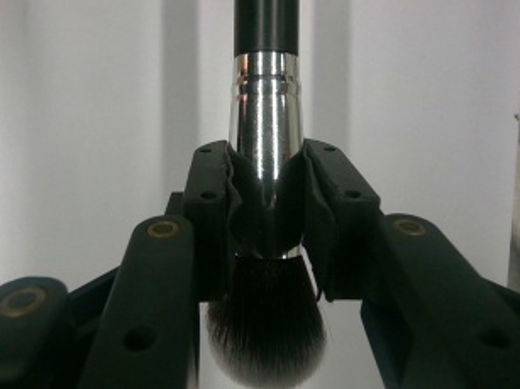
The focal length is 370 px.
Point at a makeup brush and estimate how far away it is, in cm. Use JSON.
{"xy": [266, 335], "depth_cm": 8.5}
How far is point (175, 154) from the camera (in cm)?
18.6
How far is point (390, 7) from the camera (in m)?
0.185
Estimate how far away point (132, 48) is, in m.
0.181
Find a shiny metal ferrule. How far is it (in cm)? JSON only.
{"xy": [265, 139], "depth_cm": 8.6}
